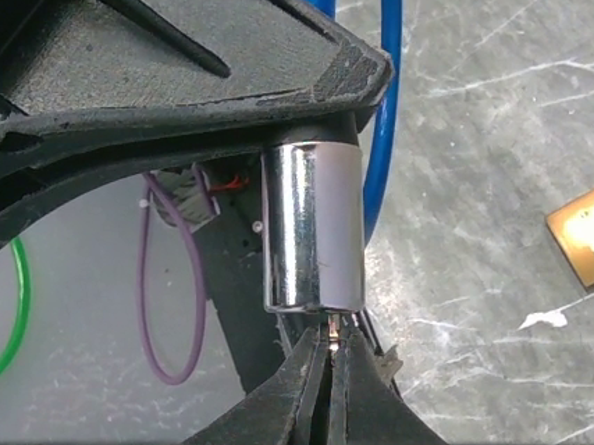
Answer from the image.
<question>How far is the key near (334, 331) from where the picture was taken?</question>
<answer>about 13.4 centimeters</answer>
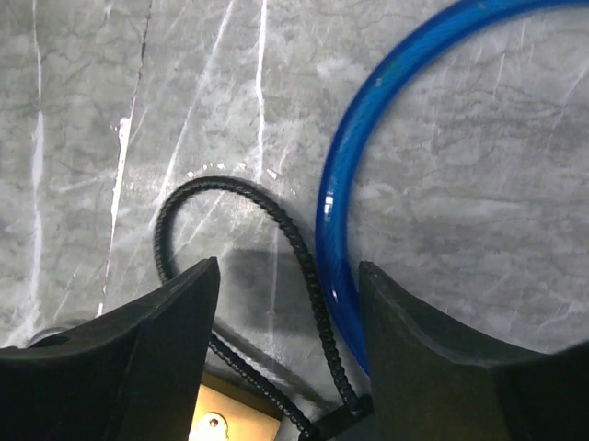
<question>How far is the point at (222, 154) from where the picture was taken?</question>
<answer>about 15.9 centimeters</answer>
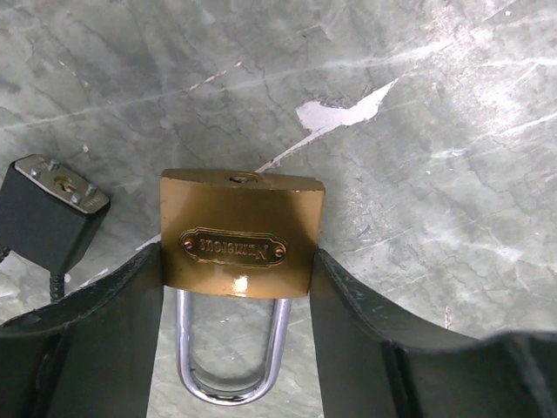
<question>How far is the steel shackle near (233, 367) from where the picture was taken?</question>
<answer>about 17.8 centimeters</answer>
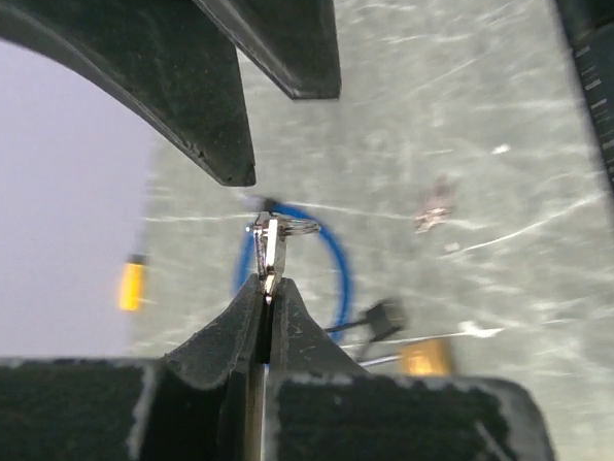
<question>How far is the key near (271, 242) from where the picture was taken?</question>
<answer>about 11.8 centimeters</answer>
